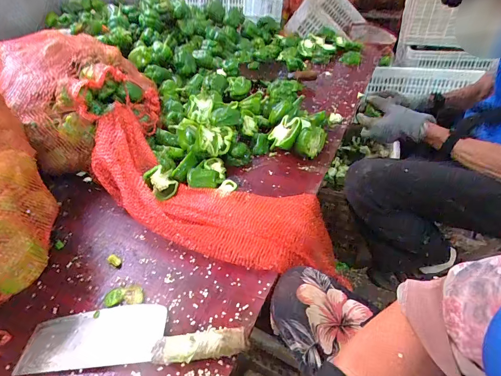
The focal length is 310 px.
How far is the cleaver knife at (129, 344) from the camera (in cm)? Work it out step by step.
Edge pixels: (25, 345), (243, 327)
Real size parallel to the image plane ≈ 31.9 cm
Size in pixels = √((243 - 25)² + (345 - 327)²) = 219 px
Distance = focal length · real size / size in pixels = 310 · 31.9 / 219 = 45.2 cm
